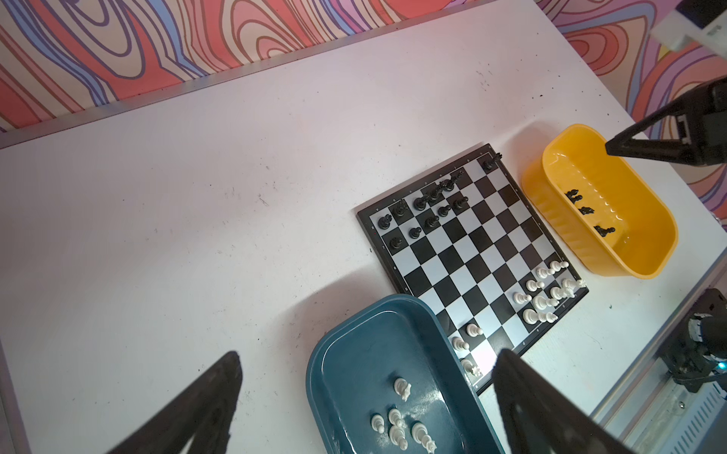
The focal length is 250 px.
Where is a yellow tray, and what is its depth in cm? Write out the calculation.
Position in the image: (634, 251)
Edges: (566, 242), (639, 177)
Size in pixels = sqrt((639 - 566)^2 + (242 - 177)^2) = 98 px
Real size ≈ 17.0 cm
Distance = focal length * real size / size in pixels = 250 * 17.0 / 98 = 43.4 cm
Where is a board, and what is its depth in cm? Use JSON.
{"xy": [473, 259], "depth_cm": 39.3}
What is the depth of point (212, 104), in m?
0.41
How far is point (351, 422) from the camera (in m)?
0.31
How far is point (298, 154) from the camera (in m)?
0.41
